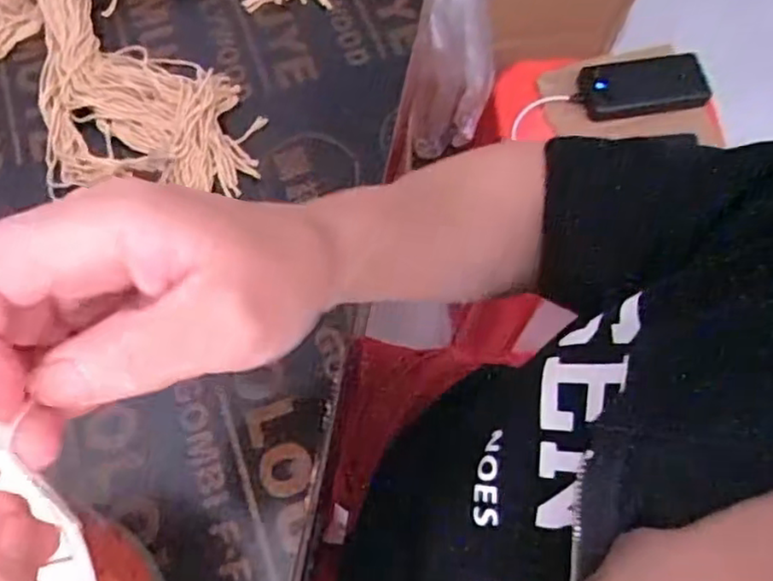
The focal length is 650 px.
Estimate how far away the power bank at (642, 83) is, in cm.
84.9
